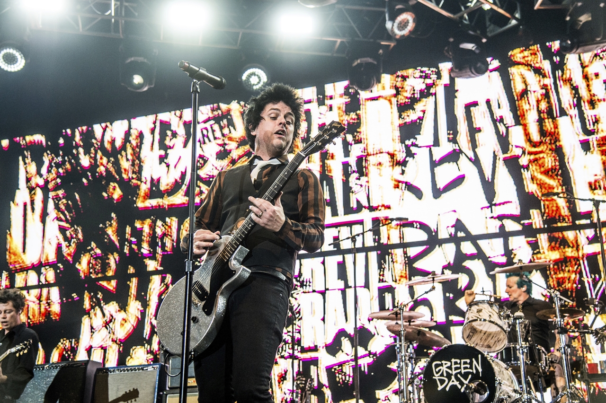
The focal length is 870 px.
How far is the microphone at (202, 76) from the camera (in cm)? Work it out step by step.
Edge pixels: (178, 64), (225, 85)
Actual size parallel to the image plane ≈ 16.9 cm
Size in the image = √((225 - 178)² + (85 - 64)²) = 51 px
Distance = focal length × actual size / size in the image = 870 × 16.9 / 51 = 288.3 cm
